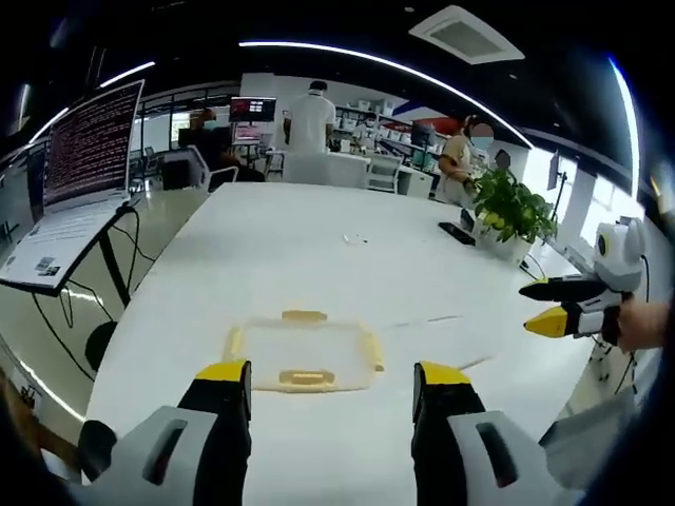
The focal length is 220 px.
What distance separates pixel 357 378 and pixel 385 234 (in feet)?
1.536

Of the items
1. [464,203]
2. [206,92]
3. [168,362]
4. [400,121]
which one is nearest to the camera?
[168,362]

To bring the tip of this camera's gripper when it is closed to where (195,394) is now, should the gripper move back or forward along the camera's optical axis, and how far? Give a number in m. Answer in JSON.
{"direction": "back", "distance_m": 0.063}

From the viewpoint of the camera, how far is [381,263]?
49.8cm

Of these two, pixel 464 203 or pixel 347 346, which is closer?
pixel 347 346

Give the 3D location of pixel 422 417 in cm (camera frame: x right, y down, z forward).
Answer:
(3.6, 6.4, 7.0)

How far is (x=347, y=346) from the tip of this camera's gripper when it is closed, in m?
0.180

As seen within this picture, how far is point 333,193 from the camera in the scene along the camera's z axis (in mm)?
954

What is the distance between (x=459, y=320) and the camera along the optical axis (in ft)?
1.189

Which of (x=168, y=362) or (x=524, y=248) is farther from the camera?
(x=524, y=248)

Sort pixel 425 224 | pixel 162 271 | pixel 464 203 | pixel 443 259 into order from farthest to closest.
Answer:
pixel 464 203 → pixel 425 224 → pixel 443 259 → pixel 162 271

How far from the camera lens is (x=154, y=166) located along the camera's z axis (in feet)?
9.648

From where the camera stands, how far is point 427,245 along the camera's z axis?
0.636m

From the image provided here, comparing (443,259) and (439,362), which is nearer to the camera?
(439,362)

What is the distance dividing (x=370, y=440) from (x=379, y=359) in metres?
0.115

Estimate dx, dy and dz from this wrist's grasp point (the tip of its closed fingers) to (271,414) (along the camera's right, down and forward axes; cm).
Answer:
(-6.5, 11.4, 6.7)

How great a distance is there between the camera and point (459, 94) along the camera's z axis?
10.796ft

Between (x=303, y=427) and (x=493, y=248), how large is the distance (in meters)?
0.847

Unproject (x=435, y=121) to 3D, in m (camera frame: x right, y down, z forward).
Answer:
(2.693, -3.736, 4.681)

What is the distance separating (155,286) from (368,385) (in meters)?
0.390

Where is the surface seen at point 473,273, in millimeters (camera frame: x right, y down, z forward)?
(380, 34, 528)

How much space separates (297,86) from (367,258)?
17.758ft

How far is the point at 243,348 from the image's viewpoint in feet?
0.844

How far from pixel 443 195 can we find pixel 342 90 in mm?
4563

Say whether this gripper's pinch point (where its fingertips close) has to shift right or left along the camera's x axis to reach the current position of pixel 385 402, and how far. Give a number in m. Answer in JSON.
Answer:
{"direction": "right", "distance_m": 0.063}

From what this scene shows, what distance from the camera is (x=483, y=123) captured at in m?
1.279

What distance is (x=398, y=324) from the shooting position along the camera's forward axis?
1.115ft
